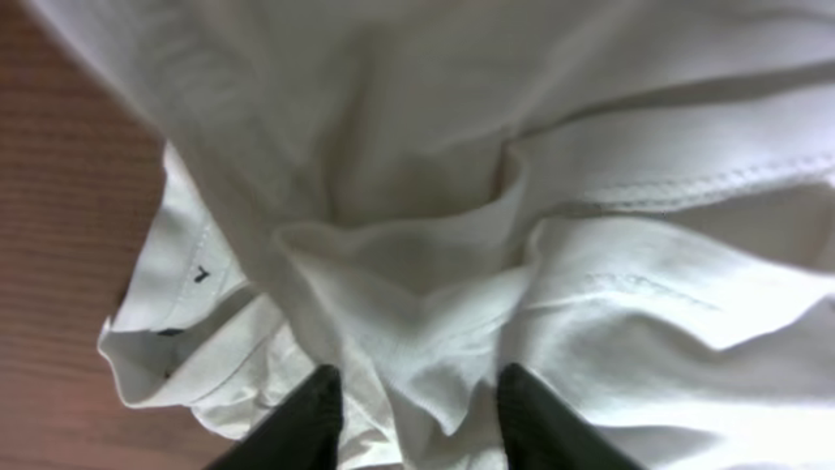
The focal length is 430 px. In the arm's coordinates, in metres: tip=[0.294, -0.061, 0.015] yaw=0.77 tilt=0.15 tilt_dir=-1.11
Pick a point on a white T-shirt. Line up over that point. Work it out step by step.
White T-shirt: at (512, 180)
Spot straight below the gripper: (416, 386)
Error right in the image: about 0.017 m
Error up in the image: about 0.046 m
Image right, in the arm's axes = (cos(yaw), sin(yaw)) = (cos(0.77), sin(0.77)) = (0.718, 0.696)
Image up, in the arm's axes = (-sin(yaw), cos(yaw)) = (-0.696, 0.718)
Move = error right * image right + error up * image up = 0.017 * (0.718, 0.696) + 0.046 * (-0.696, 0.718) = (-0.020, 0.045) m
Goal = tip + move = (0.294, -0.061) + (-0.020, 0.045) = (0.274, -0.016) m
Length of the move = sqrt((-0.020)^2 + 0.045^2) = 0.049 m
Lined up before moving (within 0.02 m)? 0.049 >= 0.02, so no
